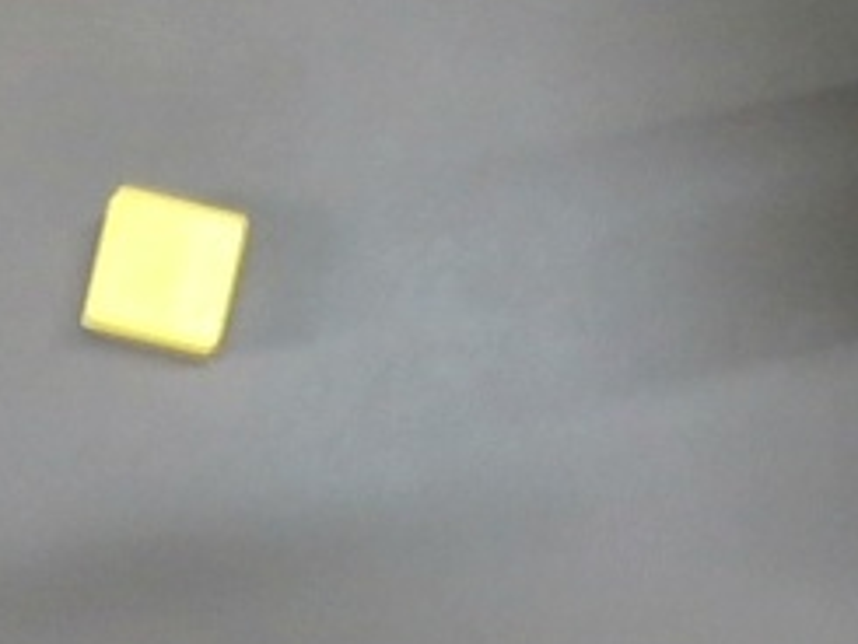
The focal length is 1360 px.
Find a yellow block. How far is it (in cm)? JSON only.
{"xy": [166, 274], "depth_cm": 49.7}
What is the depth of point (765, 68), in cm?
54.1
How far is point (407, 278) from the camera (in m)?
0.543
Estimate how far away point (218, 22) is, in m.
0.536
